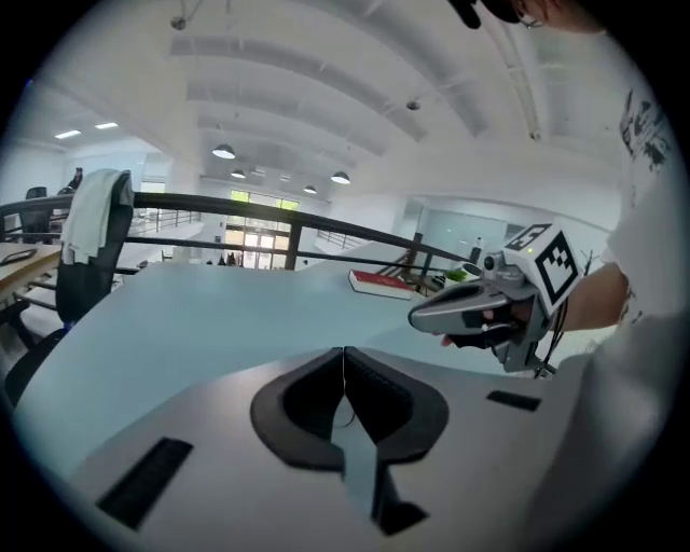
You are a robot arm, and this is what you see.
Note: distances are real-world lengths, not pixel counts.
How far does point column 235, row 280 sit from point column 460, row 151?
Roughly 466.3 centimeters.

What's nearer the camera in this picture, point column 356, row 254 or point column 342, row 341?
Point column 342, row 341.

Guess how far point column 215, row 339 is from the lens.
Roughly 25.3 centimeters.

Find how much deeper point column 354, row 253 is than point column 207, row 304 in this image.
Roughly 263.2 centimeters.

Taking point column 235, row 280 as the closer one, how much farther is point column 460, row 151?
Roughly 220.6 centimeters.

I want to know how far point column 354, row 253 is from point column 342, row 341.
Roughly 266.2 centimeters.

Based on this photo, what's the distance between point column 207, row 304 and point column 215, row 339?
Roughly 13.6 centimeters.

